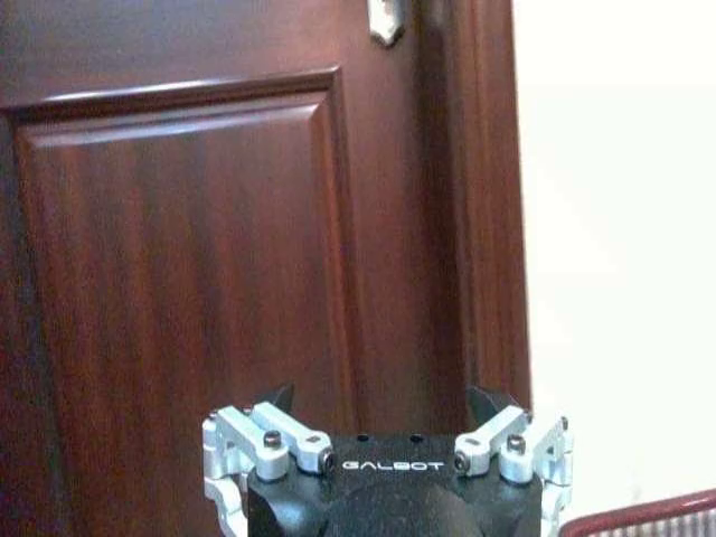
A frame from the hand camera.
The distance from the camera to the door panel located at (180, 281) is 522 millimeters.
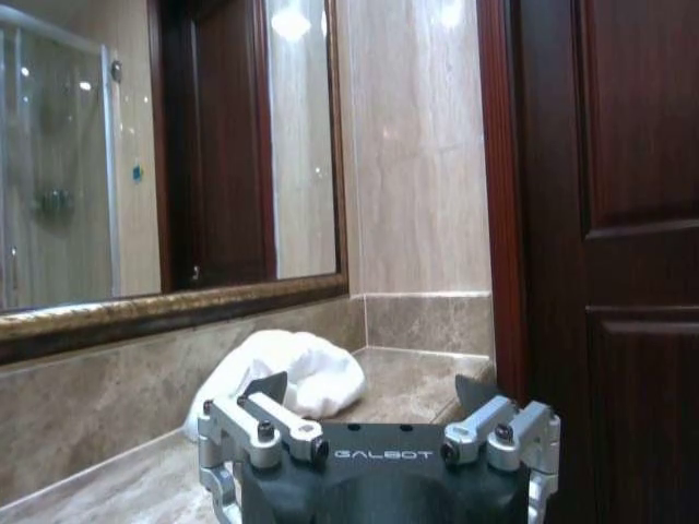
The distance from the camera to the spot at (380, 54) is 1081 millimeters.
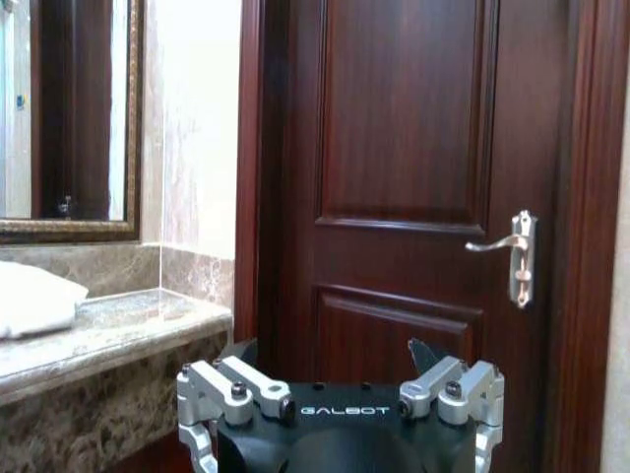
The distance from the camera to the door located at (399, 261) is 817 millimeters.
